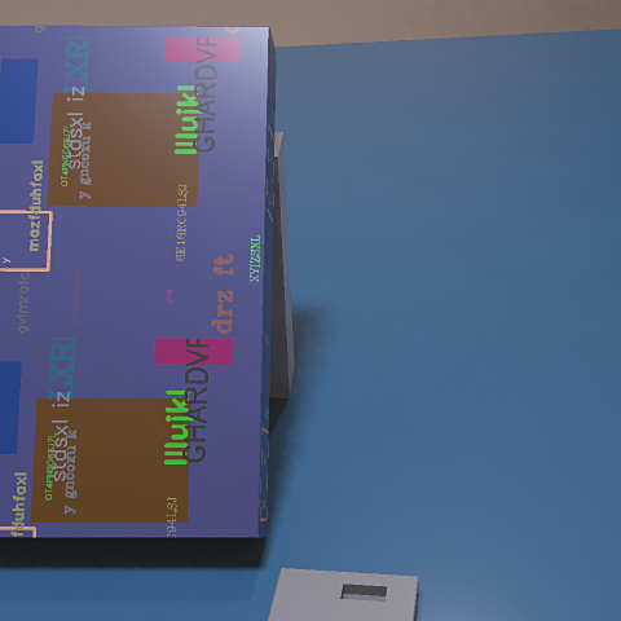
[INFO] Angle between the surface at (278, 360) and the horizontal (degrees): 90
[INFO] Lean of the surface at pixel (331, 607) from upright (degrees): 90
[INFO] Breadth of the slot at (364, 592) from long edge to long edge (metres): 0.009
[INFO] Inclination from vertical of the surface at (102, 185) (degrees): 39
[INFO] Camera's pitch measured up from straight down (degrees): 60
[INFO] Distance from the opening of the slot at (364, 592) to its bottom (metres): 0.006
